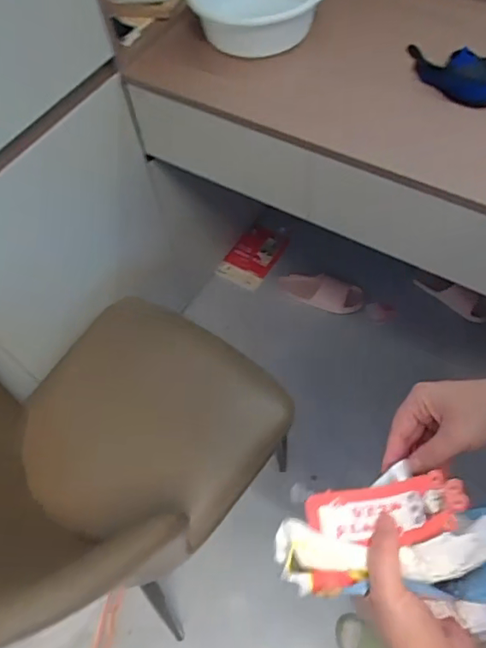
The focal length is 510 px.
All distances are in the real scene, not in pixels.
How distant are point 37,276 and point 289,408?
830 mm

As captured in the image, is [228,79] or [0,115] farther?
[228,79]

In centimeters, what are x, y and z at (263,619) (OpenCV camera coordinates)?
(5.3, 75.2, 133.4)

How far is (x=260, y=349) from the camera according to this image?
158.4cm

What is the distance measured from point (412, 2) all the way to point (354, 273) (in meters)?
0.74

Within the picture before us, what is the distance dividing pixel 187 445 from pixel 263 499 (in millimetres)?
578

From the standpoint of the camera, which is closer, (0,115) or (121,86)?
(0,115)

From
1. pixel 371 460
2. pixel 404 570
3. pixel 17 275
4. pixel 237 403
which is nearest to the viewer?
pixel 404 570

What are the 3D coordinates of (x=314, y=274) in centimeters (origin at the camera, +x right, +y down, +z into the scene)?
(21.9, -15.3, 156.7)

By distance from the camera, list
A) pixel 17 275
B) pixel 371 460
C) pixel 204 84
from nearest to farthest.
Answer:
1. pixel 204 84
2. pixel 17 275
3. pixel 371 460

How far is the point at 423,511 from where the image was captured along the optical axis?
1.306 ft

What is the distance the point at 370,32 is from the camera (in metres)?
0.94

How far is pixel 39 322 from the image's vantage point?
1503mm

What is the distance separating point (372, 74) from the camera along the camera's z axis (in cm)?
94.7

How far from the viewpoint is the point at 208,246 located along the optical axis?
1.45 m

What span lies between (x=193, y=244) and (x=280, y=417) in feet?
2.08

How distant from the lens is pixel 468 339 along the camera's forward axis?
151.9cm

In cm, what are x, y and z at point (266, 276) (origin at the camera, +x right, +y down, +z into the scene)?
(7.5, -15.2, 163.3)

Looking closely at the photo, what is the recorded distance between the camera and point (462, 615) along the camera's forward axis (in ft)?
1.22

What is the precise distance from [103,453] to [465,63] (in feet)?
3.02

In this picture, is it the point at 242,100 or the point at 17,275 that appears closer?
the point at 242,100

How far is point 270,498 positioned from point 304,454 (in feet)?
0.55

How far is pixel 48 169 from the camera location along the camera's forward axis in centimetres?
113.0
